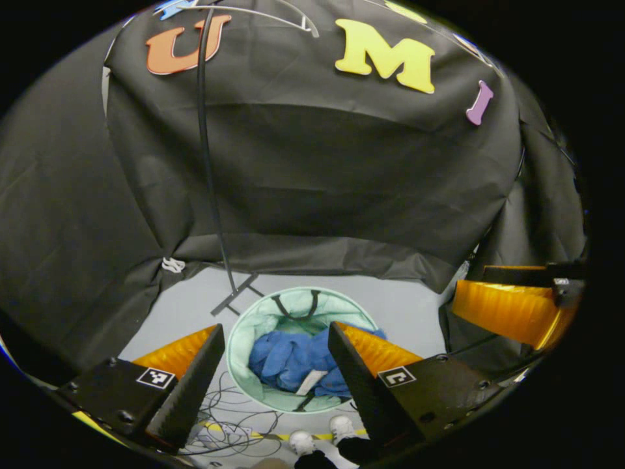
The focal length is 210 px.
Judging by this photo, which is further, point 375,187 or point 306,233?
point 306,233

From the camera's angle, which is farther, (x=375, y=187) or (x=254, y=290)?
(x=254, y=290)

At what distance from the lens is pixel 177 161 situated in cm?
57.8

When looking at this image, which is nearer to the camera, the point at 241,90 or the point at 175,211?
the point at 241,90

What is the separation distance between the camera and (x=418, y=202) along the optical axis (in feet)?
2.369

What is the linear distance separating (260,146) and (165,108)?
0.368 m

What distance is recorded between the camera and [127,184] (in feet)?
1.729

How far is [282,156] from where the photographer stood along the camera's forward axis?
58.0cm

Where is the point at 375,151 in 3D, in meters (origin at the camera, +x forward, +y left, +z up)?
(0.577, -0.205, 0.288)

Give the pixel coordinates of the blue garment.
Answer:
[290, 359]

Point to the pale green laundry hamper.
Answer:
(247, 326)

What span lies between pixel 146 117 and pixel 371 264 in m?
1.176

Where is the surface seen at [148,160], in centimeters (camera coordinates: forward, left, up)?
(53.3, 58.1, 31.8)

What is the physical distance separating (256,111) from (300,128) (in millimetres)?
137

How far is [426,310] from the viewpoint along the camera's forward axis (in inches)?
37.06

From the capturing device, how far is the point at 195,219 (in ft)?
2.663

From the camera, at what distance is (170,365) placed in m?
0.068

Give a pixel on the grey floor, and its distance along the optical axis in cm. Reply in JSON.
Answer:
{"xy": [176, 309], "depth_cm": 87.4}

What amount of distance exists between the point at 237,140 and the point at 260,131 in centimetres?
7.4

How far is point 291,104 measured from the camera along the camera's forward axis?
46.5cm
